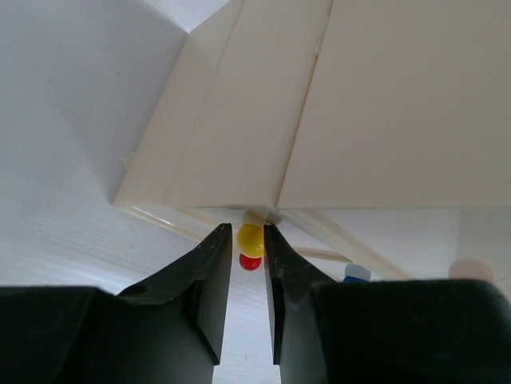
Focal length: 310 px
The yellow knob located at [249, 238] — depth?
6.1 inches
